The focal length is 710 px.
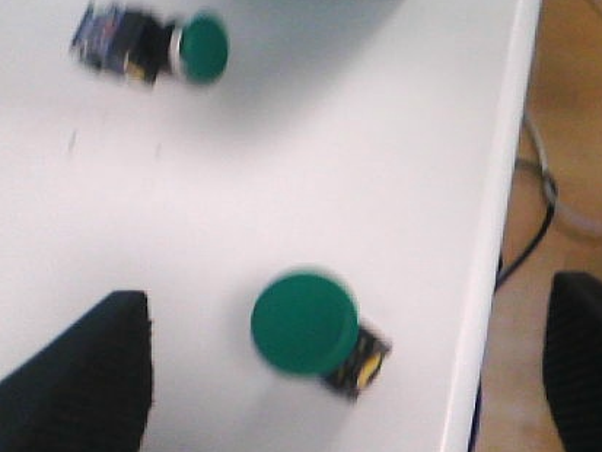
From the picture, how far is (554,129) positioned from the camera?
44.76 inches

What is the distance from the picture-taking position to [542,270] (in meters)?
1.080

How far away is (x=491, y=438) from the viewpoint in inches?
40.63

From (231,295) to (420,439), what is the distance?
4.22 inches

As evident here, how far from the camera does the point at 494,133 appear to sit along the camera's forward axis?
1.085ft

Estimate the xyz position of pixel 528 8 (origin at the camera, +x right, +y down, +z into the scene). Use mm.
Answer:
(116, -111, 349)

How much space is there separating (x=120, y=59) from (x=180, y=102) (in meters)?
0.037

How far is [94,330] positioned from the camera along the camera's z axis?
100mm

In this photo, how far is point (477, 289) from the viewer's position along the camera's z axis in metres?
0.313

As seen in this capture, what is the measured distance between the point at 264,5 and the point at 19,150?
0.156m

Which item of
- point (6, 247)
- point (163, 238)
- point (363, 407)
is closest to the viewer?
point (363, 407)

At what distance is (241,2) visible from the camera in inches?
15.69

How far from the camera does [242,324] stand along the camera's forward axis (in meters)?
0.338

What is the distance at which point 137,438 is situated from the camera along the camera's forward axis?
0.108 meters

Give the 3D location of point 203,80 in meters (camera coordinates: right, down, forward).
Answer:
(-0.051, -0.076, 0.373)

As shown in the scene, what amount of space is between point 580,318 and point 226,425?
24.8 cm

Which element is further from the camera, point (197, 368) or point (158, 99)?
point (158, 99)

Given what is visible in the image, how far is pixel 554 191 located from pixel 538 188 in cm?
2.9

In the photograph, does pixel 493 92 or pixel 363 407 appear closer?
pixel 363 407

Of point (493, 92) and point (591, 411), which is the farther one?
point (493, 92)

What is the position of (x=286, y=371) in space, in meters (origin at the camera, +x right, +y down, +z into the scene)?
(-0.004, 0.048, 0.246)

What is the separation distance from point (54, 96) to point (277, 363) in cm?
24.2

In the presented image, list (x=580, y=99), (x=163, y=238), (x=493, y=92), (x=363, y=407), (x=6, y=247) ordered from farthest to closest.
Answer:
1. (x=580, y=99)
2. (x=6, y=247)
3. (x=163, y=238)
4. (x=493, y=92)
5. (x=363, y=407)
